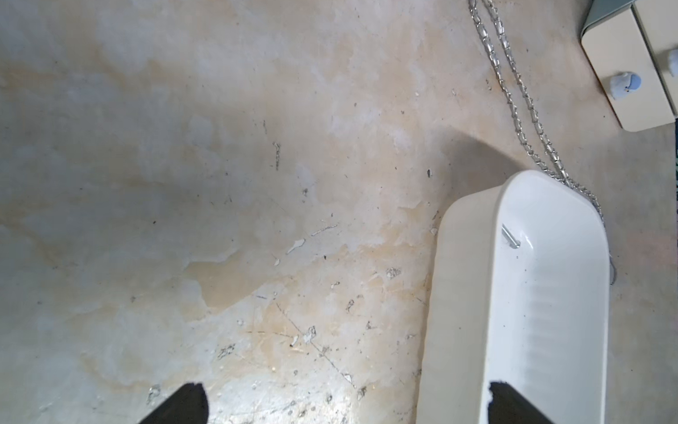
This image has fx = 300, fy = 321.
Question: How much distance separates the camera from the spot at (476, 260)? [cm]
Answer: Its depth is about 19.3 centimetres.

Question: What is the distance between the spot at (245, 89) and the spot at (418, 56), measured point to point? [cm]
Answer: I get 15.1 centimetres.

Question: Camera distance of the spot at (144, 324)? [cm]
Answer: The depth is 15.3 centimetres.

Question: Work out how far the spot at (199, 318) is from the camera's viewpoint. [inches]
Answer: Maybe 6.4 inches.

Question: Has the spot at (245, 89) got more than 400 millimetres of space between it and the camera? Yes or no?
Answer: no

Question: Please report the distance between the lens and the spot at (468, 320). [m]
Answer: The depth is 0.188 metres.

